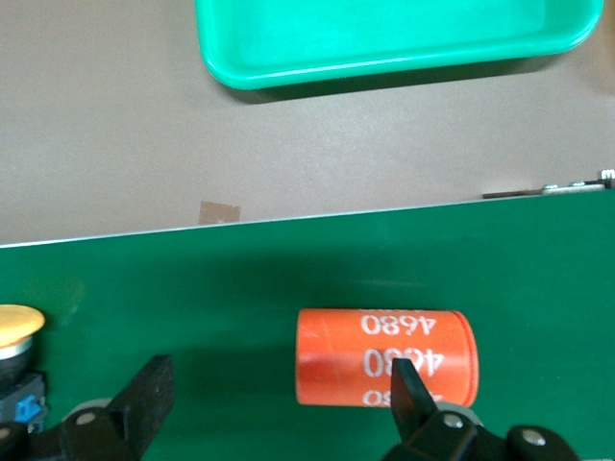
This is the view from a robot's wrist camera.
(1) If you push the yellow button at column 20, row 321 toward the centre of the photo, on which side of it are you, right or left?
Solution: left
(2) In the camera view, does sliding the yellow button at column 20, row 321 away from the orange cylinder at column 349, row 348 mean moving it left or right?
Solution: left
